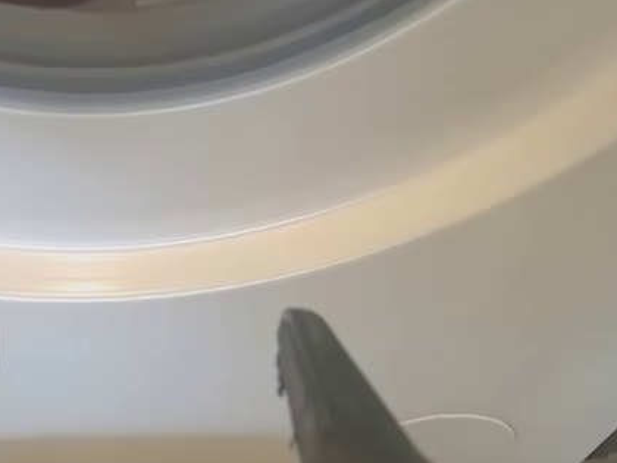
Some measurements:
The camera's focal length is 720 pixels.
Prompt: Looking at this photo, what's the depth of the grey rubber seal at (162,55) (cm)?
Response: 22.2

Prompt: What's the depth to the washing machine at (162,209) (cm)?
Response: 26.4

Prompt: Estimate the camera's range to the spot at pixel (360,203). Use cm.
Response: 27.9

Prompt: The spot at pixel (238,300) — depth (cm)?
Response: 28.7

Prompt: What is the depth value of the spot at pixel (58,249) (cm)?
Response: 26.5

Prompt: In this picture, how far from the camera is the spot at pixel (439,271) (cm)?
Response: 29.8

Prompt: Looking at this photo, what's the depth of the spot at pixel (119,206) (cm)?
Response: 25.9

